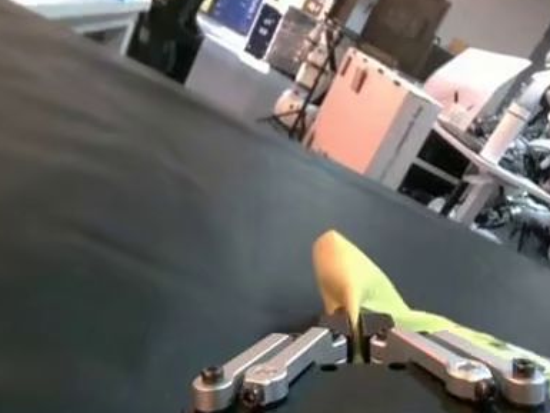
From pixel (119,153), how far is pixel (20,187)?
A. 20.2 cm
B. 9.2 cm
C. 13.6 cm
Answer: B
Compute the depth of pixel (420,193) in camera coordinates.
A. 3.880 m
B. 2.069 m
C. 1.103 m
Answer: A
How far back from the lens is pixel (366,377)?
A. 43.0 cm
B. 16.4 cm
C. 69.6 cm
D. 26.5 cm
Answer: B
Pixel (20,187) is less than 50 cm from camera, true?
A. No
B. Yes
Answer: B
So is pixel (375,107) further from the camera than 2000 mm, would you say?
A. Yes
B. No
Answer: B
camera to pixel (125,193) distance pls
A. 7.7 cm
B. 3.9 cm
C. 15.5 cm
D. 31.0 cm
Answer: D
